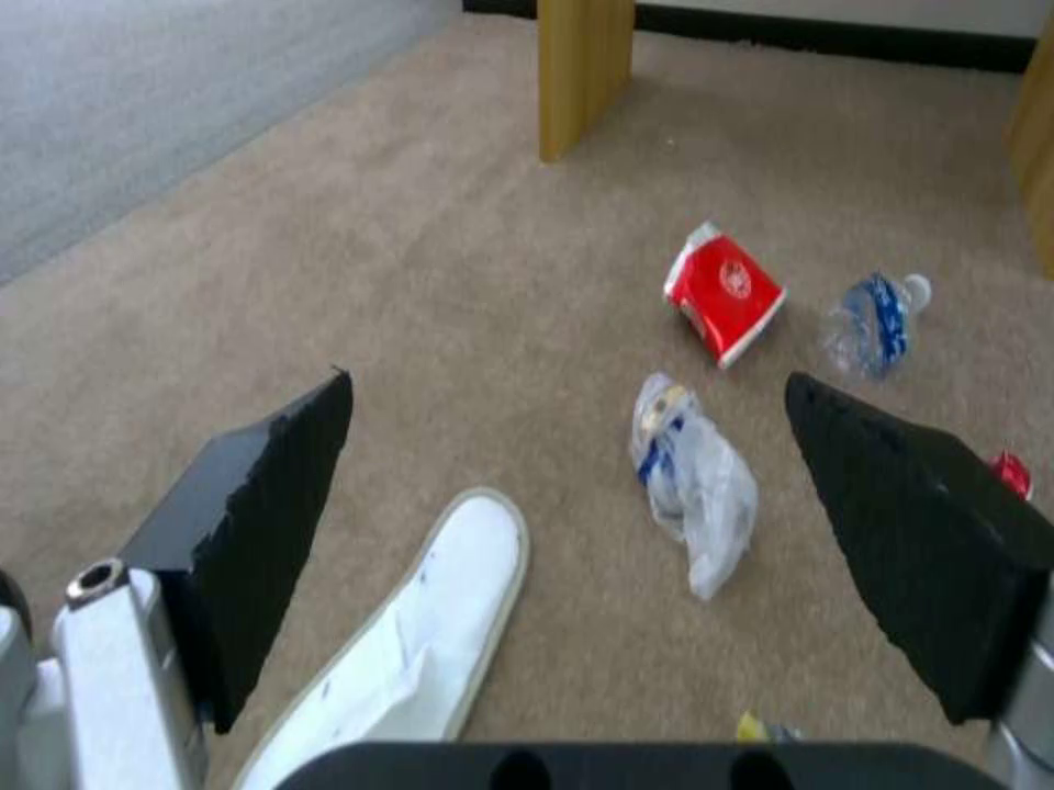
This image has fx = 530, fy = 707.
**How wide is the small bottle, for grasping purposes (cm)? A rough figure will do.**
8

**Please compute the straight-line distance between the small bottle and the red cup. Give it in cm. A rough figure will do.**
14

